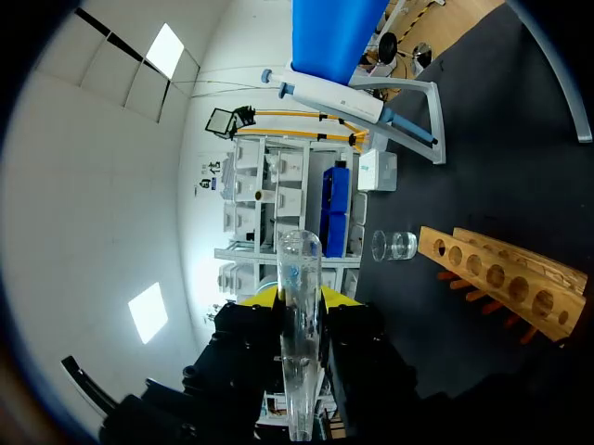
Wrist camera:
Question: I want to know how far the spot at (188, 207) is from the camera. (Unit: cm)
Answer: 231.0 centimetres

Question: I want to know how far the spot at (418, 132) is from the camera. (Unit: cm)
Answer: 19.4 centimetres

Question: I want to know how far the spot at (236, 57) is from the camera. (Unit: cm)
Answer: 205.1 centimetres

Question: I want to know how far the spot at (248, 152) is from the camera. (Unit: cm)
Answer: 173.5 centimetres

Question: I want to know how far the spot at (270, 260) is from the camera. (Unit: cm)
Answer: 185.7 centimetres

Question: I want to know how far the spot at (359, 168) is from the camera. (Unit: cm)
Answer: 55.2 centimetres

